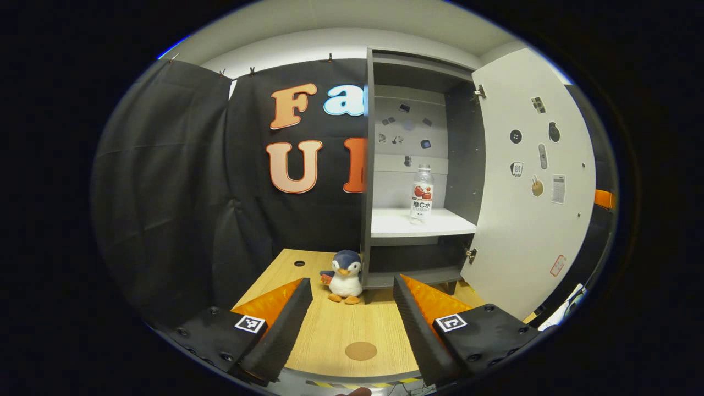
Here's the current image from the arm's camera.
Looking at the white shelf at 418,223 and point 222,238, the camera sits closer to the white shelf at 418,223.
